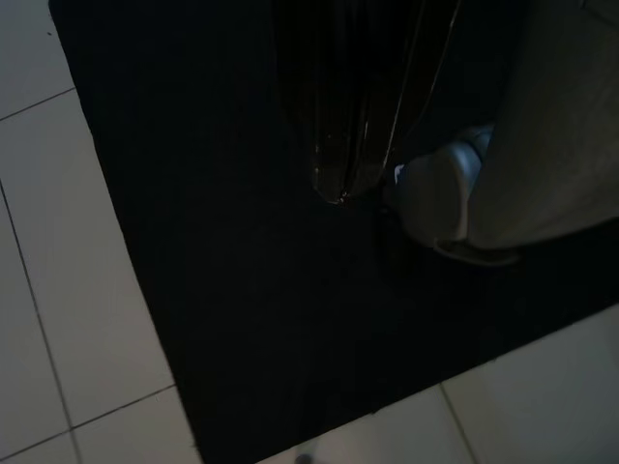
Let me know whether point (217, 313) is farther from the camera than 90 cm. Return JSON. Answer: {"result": false}
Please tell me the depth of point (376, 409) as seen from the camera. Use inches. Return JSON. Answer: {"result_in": 19.1}
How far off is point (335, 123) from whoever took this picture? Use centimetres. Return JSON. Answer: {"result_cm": 7.1}
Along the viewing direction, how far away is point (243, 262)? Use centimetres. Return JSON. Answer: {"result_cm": 51.2}
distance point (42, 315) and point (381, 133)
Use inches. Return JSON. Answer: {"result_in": 25.1}
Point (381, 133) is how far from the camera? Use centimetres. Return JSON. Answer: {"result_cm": 7.5}
